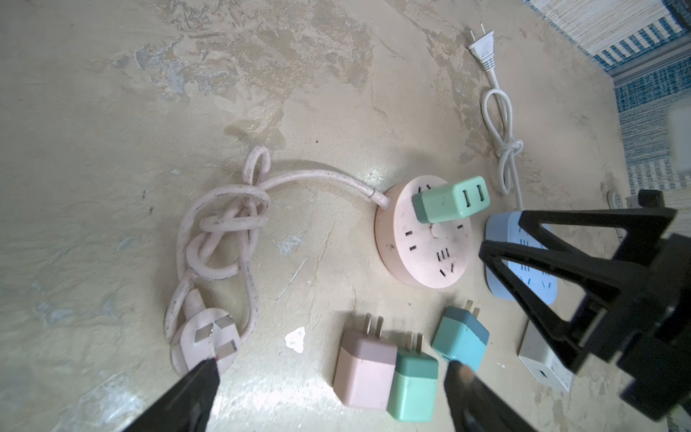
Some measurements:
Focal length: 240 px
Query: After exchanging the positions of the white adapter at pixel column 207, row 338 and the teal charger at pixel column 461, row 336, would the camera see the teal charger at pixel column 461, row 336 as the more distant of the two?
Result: No.
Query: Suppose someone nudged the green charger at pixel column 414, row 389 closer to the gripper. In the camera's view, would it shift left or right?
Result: Left.
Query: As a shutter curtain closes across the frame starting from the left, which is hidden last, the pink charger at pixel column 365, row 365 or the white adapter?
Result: The pink charger.
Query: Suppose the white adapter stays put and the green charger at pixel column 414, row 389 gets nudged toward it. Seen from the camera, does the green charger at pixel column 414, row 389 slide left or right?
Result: Left.
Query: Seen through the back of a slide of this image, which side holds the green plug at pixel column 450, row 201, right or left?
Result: Left.
